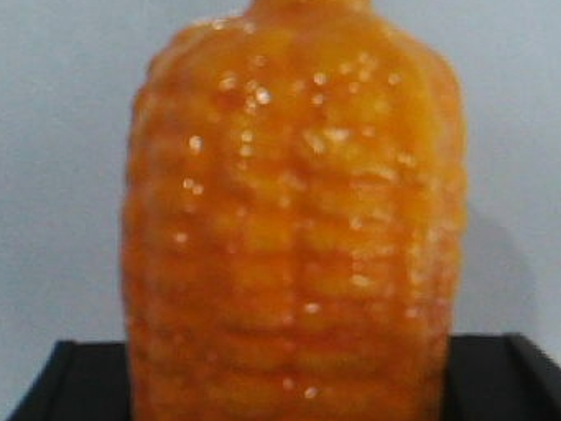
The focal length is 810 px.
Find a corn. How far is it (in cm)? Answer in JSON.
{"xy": [295, 204], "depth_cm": 8.2}
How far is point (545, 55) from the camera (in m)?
0.146
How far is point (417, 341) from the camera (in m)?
0.089
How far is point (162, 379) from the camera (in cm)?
8.8
